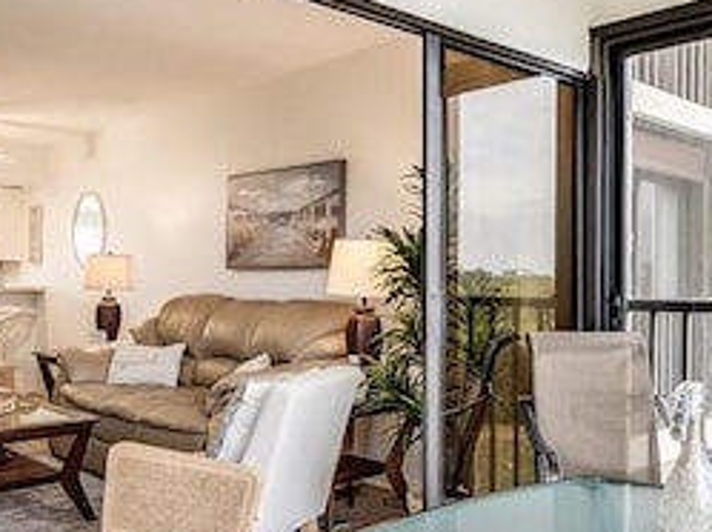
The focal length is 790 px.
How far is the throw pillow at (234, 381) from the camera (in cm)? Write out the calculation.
Endpoints: (203, 409), (269, 353)
True span ≈ 36.1 cm
Apparent span = √((269 − 203)² + (409 − 353)²) = 87 px
Depth = focal length × true span / apparent span = 790 × 36.1 / 87 = 327.8 cm
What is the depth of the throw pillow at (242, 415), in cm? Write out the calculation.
Endpoints: (251, 378), (220, 460)
True span ≈ 30.6 cm
Apparent span = √((251 − 220)² + (460 − 378)²) = 88 px
Depth = focal length × true span / apparent span = 790 × 30.6 / 88 = 274.7 cm
